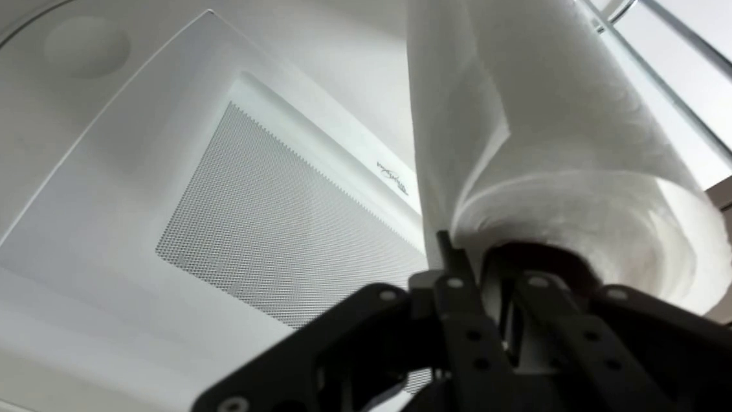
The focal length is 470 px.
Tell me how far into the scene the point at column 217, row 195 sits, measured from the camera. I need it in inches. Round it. It's 10 in away.
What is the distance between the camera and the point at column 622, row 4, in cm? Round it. The point at column 622, row 4 sits about 37 cm away.
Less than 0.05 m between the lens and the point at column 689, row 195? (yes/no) no
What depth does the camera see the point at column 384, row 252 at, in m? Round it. 0.37 m from the camera.
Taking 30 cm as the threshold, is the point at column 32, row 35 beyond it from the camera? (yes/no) no
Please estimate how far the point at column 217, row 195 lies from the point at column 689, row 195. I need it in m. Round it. Roughly 0.21 m.
